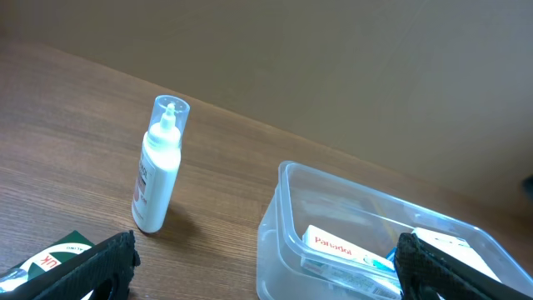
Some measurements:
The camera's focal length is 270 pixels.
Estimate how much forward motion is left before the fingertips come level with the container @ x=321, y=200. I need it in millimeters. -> 211 millimetres
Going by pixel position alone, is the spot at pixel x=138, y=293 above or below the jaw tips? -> below
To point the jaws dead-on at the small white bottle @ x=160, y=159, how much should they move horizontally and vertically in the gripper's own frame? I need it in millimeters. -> 93 millimetres left; 38 millimetres down
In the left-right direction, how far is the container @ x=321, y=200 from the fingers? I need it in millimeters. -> 68 millimetres right
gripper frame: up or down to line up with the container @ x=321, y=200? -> down
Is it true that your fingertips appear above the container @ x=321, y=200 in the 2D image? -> no
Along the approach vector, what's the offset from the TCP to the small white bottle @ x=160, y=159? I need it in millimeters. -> 137 millimetres
